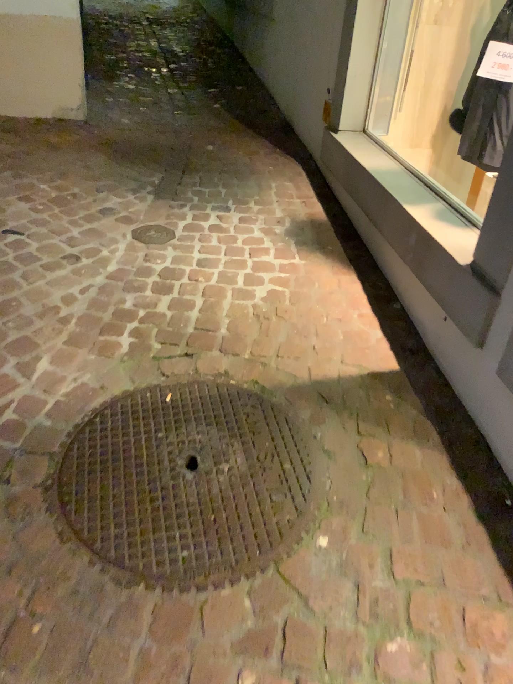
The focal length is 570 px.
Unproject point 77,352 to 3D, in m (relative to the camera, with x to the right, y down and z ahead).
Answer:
(-0.59, 0.06, 1.89)

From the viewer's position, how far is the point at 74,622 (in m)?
1.18

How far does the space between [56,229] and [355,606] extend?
197 cm

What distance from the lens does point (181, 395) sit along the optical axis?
178 centimetres

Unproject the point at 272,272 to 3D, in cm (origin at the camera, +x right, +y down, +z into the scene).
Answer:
(7, -26, 239)

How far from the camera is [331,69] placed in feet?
9.89

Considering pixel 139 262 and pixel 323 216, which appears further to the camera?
pixel 323 216

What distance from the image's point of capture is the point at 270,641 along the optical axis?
1173 millimetres

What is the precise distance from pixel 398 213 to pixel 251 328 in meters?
0.73

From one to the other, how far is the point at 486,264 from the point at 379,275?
28.7 inches

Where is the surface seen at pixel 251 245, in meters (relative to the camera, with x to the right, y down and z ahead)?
(-0.02, -0.40, 2.57)

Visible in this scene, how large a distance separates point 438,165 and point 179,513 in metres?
2.72

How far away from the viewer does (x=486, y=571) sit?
1335 mm

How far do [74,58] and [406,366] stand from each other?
2890mm

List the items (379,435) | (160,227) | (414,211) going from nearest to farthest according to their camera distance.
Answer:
(379,435), (414,211), (160,227)

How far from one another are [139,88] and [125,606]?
426 centimetres

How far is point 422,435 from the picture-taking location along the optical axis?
65.9 inches

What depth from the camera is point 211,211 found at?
2840 millimetres

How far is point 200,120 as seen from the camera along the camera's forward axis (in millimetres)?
4094

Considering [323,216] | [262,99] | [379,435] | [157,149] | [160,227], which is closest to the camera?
[379,435]

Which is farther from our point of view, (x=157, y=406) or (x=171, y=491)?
(x=157, y=406)

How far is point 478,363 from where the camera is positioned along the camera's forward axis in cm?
169
